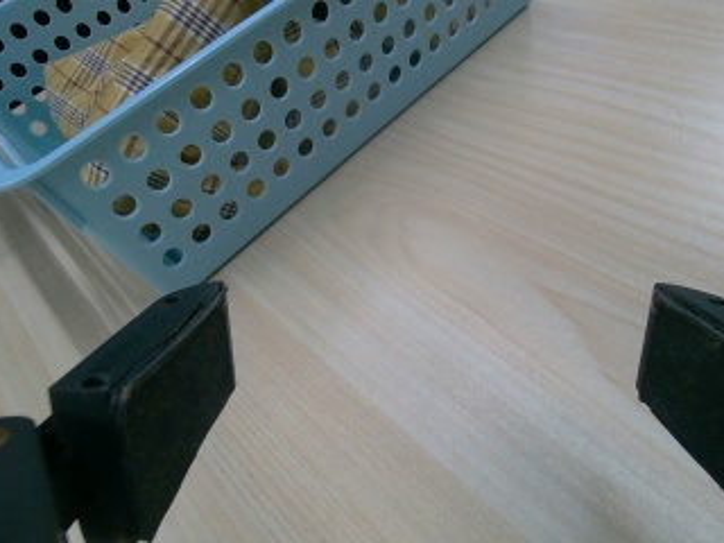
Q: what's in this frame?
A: A light blue perforated plastic basket with yellow plaid fabric in it sits on a pale wood-grain surface, with two black gripper jaws at the lower left and right.
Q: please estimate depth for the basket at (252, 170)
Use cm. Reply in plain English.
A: Around 21.1 centimeters.
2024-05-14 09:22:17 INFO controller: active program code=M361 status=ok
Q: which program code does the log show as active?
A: M361
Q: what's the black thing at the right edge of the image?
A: It's one of the gripper's jaws.
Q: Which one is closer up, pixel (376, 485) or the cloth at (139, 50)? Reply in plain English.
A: Closer: pixel (376, 485)
